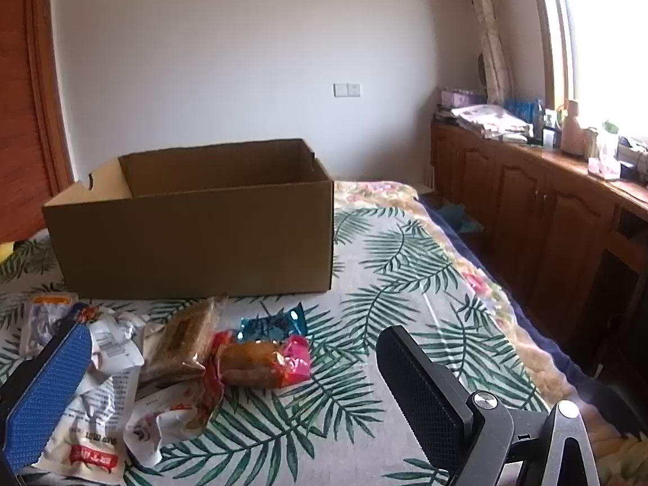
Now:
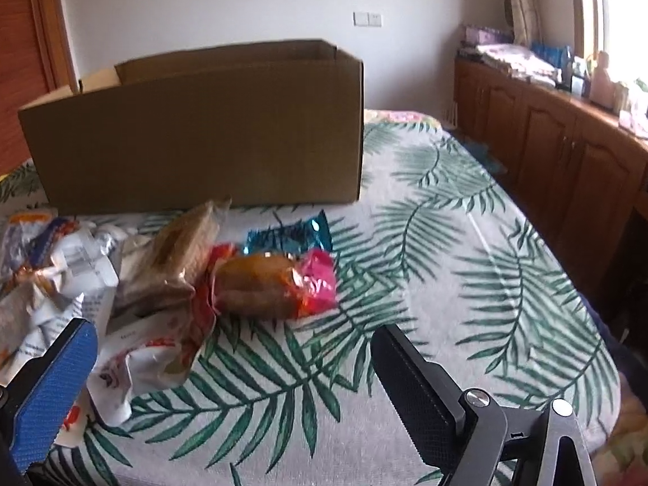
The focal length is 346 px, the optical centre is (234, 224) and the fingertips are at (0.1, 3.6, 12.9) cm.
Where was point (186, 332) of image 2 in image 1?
[199, 399]
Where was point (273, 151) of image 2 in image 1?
[260, 255]
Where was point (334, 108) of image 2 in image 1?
[309, 221]
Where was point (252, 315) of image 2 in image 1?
[247, 386]
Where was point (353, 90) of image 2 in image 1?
[325, 206]
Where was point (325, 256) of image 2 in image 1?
[302, 339]
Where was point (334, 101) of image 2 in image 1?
[309, 215]
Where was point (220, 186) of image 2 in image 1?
[217, 282]
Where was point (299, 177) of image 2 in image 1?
[281, 273]
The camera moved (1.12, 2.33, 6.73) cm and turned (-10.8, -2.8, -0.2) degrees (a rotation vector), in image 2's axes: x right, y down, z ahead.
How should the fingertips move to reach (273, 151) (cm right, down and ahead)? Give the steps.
Match in image 1: (260, 255)
Lens distortion: small
With the camera's turn undone = (260, 255) rotated by (10.8, 2.8, 0.2) degrees = (277, 190)
Shift in y = 190 - 151 = 39 px
Pixels from centre = 190 - 224 = -34 px
Depth = (focal length * move down - pixels from centre * move ahead) / shift = (346 * 2.33 - (-34) * 6.73) / 39 = (806.18 - (-228.82)) / 39 = 1035 / 39 = 26.5 cm
Right of the camera: about 3.1 cm
Down from the camera: about -5.8 cm
From the fingertips = (right, down, depth) - fingertips = (3.1, -5.8, 26.5) - (0.1, 3.6, 12.9) = (3.0, -9.4, 13.6) cm
Between the fingers? no
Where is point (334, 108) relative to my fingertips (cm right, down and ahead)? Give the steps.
Match in image 1: (309, 221)
Lens distortion: too large to triangulate
Depth by eye: about 23.8 cm
Right of the camera: about 7.4 cm
Down from the camera: about -8.6 cm
From the fingertips = (right, down, depth) - fingertips = (7.4, -8.6, 23.8) - (0.1, 3.6, 12.9) = (7.3, -12.2, 10.9) cm
Between the fingers? no
